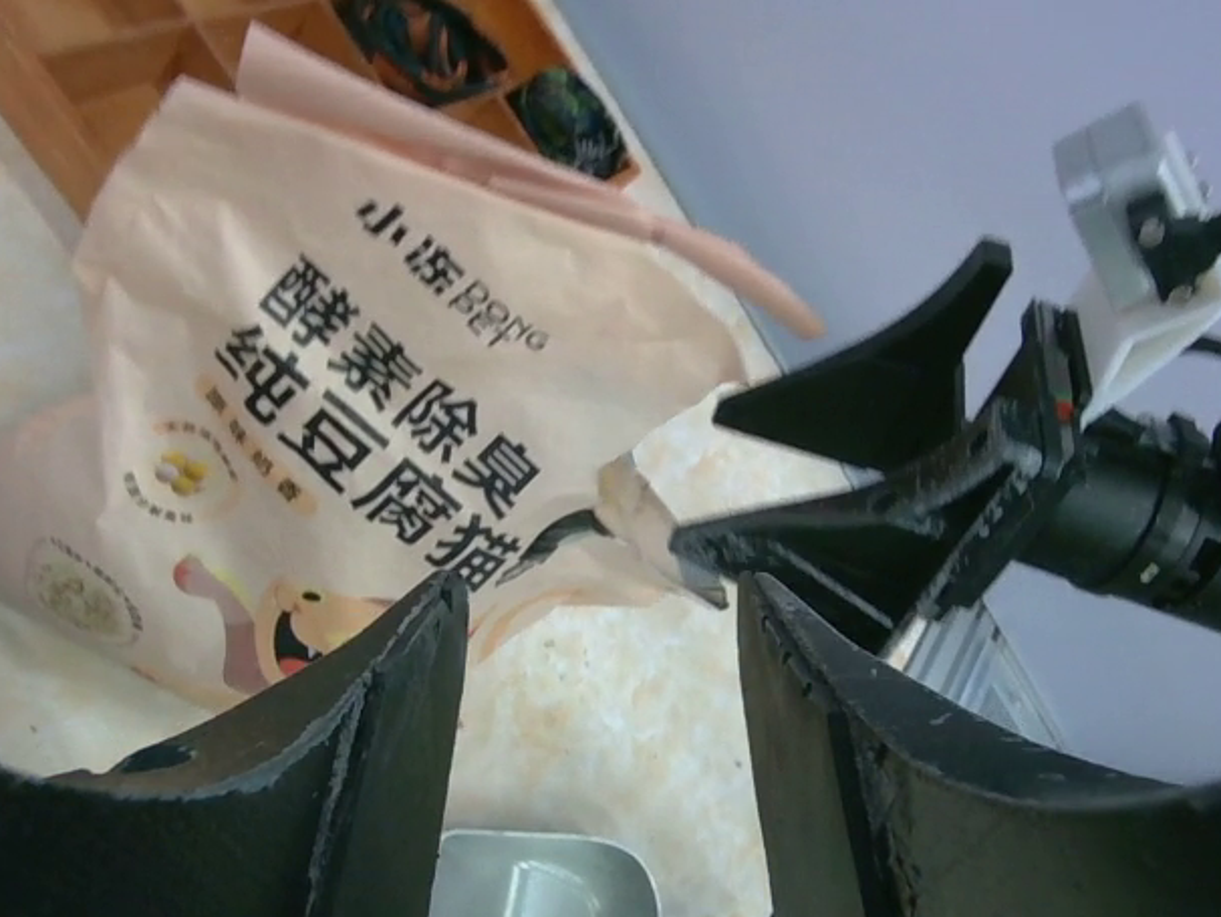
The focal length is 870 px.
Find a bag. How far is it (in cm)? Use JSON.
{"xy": [399, 353], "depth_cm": 26.5}
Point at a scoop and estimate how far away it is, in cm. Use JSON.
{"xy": [540, 895], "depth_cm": 47.2}
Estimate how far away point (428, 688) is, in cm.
11.4
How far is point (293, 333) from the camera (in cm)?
26.0
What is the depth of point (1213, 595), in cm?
26.3
